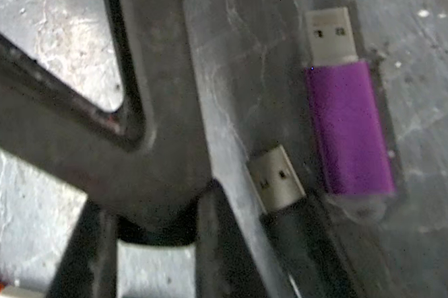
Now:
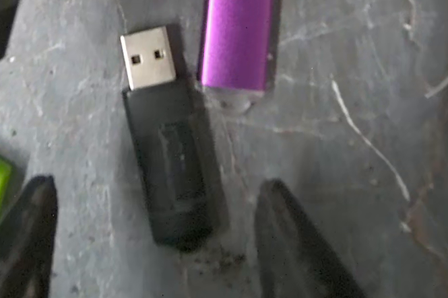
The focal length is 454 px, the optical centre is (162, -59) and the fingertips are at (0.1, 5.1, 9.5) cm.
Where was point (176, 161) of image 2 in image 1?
[329, 283]
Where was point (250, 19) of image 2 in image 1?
[359, 120]
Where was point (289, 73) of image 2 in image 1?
[416, 167]
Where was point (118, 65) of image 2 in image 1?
[248, 193]
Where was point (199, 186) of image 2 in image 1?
out of view
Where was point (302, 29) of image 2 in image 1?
[416, 119]
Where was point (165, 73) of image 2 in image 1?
[294, 192]
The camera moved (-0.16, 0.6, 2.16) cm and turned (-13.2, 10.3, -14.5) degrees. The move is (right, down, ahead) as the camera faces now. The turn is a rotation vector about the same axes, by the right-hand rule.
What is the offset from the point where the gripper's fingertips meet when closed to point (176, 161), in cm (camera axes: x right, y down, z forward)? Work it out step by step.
Same point in image 1: (329, 283)
Lens distortion: small, but non-square pixels can throw off triangulation
Depth by eye: about 11.5 cm
Right of the camera: about 0.4 cm
Down from the camera: about 5.2 cm
Offset = (right, down, depth) - fingertips = (0.4, 5.2, 11.5) - (0.1, 5.1, 9.5) = (0.3, 0.1, 2.0) cm
Would closing now pinch that exact spot? no
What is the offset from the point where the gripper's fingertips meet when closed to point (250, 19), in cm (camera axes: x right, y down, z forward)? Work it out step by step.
Same point in image 1: (359, 120)
Lens distortion: small, but non-square pixels can throw off triangulation
Depth by eye: about 11.3 cm
Right of the camera = (x - centre x) * depth / focal length = (250 - 162) * 11.3 / 454 = 2.2 cm
Down from the camera = (y - centre y) * depth / focal length = (19 - (-59)) * 11.3 / 454 = 1.9 cm
Offset = (right, down, depth) - fingertips = (2.2, 1.9, 11.3) - (0.1, 5.1, 9.5) = (2.1, -3.2, 1.8) cm
Would closing now pinch that exact spot? no
